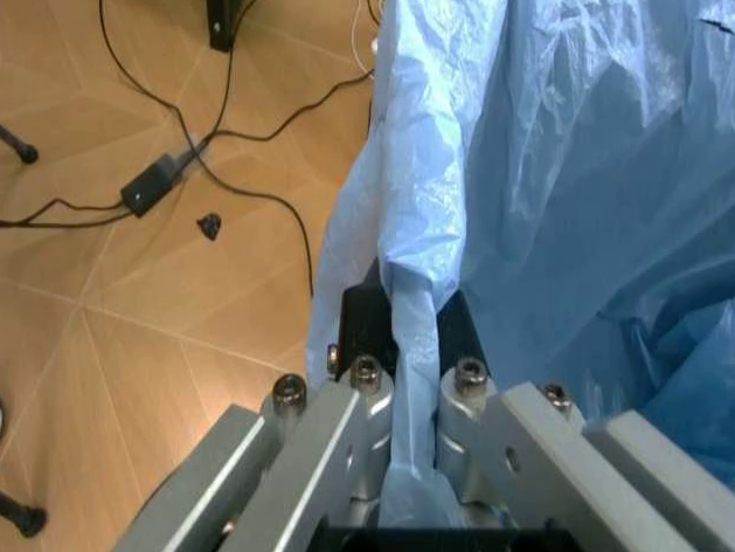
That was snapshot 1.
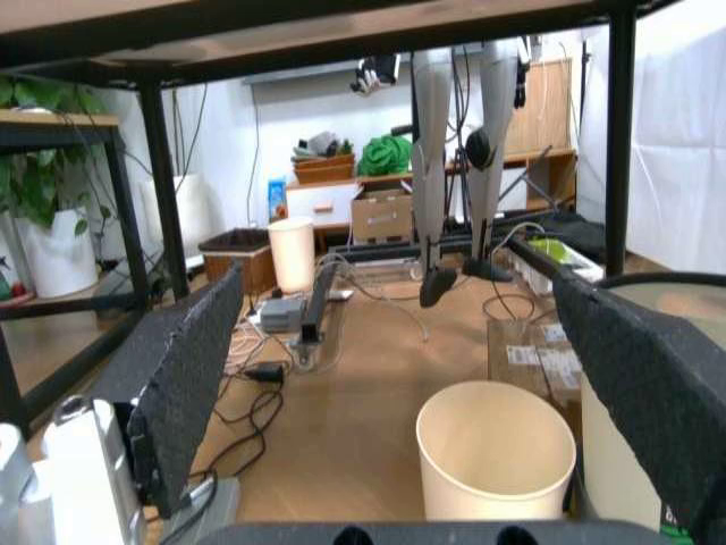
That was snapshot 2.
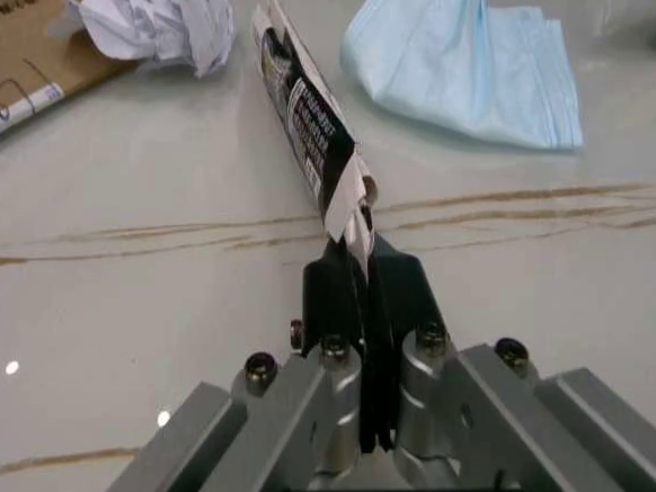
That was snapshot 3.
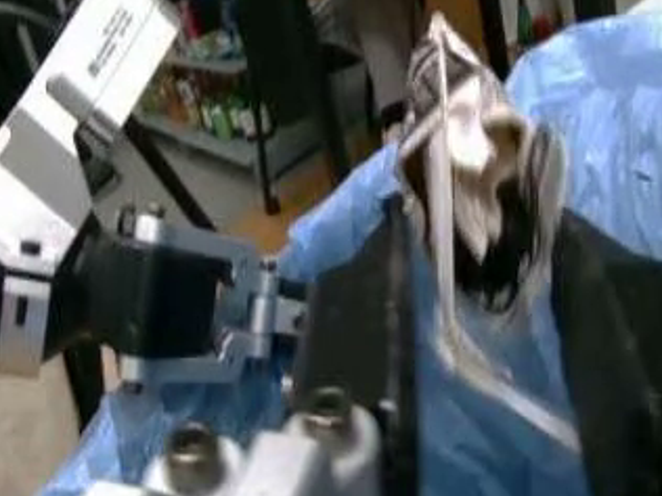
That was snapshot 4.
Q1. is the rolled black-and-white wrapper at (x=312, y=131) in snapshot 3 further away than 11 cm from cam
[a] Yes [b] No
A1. a

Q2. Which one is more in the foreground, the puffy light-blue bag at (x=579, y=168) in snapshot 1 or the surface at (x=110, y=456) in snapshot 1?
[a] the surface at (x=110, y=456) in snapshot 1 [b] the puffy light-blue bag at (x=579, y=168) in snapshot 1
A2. b

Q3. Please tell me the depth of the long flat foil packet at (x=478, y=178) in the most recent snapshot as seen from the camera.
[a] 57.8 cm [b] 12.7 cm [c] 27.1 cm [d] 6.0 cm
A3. b

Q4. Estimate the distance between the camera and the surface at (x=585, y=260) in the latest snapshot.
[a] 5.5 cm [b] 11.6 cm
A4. b

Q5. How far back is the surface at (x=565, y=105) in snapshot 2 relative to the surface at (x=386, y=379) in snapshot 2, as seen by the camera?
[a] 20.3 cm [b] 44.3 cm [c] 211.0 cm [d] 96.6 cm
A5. d

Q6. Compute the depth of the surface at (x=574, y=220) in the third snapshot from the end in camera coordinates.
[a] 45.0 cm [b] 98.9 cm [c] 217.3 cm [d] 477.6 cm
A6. c

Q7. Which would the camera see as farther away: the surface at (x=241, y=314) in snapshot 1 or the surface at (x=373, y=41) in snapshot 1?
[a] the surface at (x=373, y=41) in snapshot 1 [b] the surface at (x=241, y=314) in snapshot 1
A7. a

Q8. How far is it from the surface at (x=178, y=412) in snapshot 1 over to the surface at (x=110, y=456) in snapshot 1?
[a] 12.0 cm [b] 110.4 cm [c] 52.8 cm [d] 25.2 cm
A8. a

